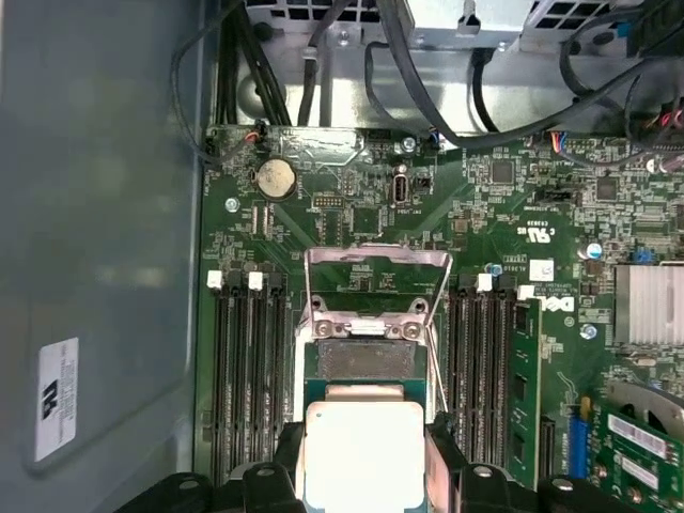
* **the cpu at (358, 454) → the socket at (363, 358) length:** 36 mm.
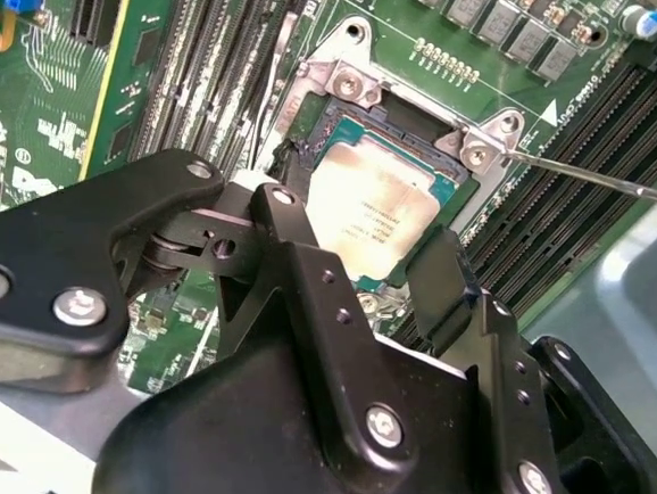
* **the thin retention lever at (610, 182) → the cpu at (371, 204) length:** 69 mm.
